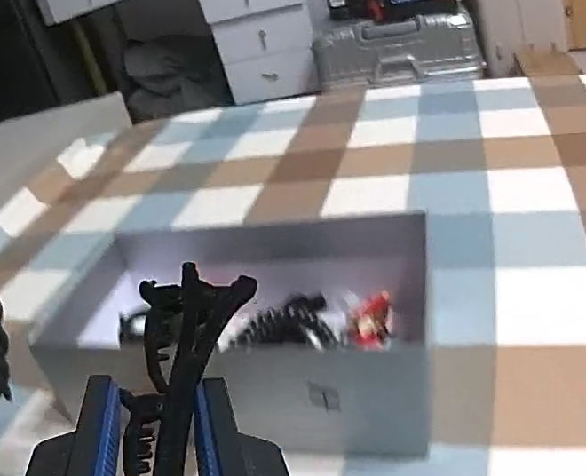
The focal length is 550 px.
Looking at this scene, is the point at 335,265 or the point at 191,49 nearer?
the point at 335,265

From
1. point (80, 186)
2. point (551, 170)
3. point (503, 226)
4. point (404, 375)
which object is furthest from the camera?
point (80, 186)

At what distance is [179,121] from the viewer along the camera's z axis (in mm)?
700

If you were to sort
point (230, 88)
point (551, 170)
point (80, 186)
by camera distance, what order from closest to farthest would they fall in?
point (551, 170) → point (80, 186) → point (230, 88)

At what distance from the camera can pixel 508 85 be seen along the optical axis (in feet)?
1.81

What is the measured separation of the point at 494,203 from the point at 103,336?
0.896 ft

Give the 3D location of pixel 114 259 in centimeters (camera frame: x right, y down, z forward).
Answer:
(-10.4, 1.3, 30.6)

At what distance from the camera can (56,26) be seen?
6.230 feet

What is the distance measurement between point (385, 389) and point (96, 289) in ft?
0.57

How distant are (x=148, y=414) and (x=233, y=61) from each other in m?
1.80

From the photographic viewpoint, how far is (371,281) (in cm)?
28.8

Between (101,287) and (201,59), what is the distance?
6.087 feet

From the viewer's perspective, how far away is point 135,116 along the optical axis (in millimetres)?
2039

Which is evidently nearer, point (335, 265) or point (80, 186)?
point (335, 265)

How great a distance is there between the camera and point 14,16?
174.8 cm

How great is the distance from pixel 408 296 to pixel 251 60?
1631 mm

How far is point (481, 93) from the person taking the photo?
55.0 cm

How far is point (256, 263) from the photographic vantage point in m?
0.30

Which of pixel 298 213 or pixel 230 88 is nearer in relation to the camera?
pixel 298 213

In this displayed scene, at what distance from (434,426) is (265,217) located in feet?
0.78

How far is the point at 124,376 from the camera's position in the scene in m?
0.23

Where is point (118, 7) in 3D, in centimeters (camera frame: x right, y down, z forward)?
(-70.8, -100.5, 212.7)

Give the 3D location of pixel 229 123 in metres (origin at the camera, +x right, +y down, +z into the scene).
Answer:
(-0.073, -0.136, 0.642)
